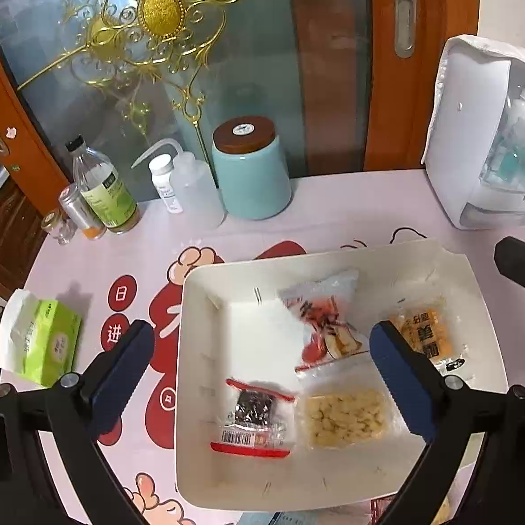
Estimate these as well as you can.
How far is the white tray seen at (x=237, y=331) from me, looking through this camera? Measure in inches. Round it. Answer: 13
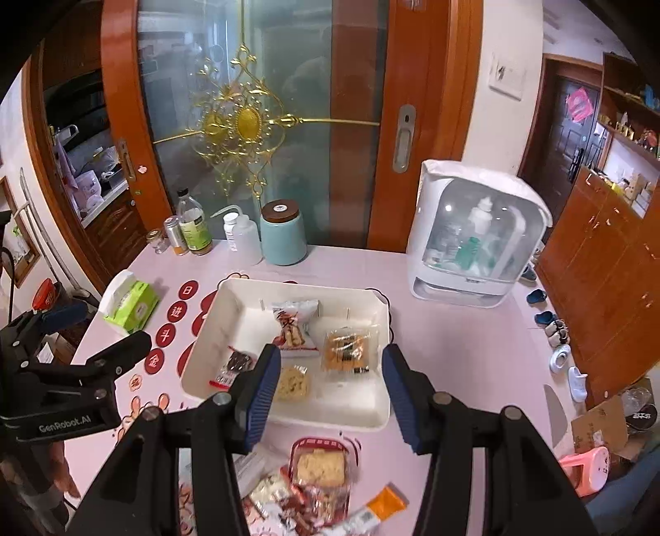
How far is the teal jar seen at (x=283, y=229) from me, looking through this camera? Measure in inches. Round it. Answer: 21
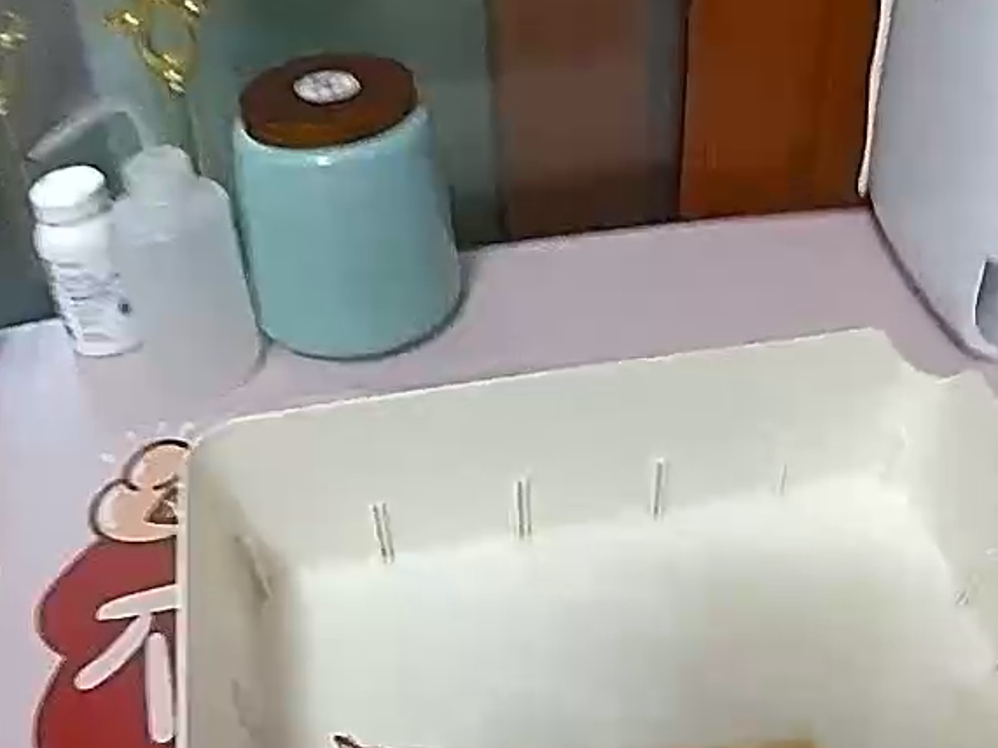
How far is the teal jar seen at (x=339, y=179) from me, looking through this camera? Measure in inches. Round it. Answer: 19
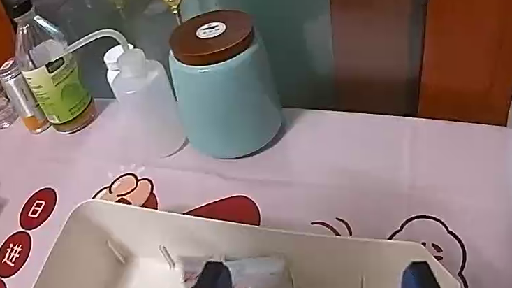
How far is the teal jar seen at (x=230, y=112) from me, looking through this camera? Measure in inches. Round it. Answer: 17
